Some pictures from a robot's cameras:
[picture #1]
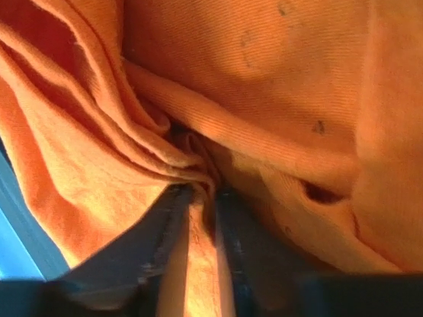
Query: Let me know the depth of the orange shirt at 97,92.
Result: ~122 mm
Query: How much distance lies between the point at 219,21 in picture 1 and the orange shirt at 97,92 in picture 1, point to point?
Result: ~35 mm
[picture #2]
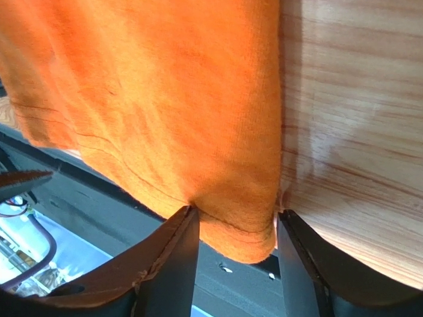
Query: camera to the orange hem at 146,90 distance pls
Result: ~132 mm
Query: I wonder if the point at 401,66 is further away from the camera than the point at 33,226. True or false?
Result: False
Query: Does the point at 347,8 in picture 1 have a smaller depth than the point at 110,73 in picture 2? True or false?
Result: True
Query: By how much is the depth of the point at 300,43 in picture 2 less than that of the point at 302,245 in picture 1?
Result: 25 mm
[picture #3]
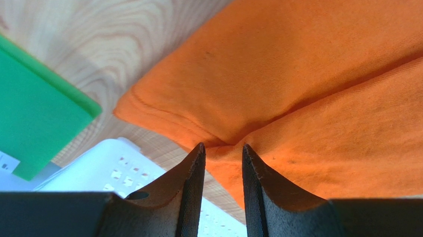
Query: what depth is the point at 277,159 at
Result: ~160 mm
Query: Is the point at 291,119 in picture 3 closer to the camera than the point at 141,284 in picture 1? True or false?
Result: False
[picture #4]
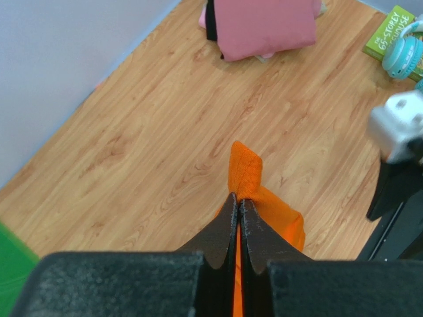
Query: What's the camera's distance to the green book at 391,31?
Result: ~626 mm
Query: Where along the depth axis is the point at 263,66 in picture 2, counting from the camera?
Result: ~101 mm
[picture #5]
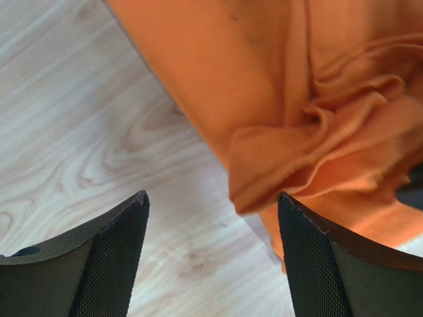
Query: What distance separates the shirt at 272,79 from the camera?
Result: ~163 mm
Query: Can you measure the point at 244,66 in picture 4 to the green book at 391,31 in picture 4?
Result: ~353 mm
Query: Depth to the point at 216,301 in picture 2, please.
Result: ~280 mm
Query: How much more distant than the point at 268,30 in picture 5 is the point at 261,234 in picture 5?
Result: ~57 mm
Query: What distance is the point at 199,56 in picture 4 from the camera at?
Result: ~719 mm
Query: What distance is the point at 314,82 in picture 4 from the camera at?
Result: ~649 mm
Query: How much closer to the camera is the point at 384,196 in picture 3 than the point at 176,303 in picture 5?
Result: 70 mm
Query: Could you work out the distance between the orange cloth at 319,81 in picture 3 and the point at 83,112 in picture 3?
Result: ~174 mm
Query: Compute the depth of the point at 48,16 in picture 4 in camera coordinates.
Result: ~563 mm
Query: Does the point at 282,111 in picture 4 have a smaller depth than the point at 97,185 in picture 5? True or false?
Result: False
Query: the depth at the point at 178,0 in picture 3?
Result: ~111 mm
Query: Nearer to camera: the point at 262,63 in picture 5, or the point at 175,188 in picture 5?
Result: The point at 262,63 in picture 5
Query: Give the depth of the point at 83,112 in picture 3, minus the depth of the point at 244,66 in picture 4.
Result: -493 mm
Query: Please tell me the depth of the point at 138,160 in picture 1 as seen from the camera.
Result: ~129 mm
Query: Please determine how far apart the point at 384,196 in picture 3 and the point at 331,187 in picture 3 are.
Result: ~35 mm
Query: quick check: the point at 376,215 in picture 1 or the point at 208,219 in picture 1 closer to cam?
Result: The point at 376,215 in picture 1
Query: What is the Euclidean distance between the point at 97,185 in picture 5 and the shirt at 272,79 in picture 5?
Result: ~126 mm
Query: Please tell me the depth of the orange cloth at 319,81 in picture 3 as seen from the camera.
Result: ~117 mm
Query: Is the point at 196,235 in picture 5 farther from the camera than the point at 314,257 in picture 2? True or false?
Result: True
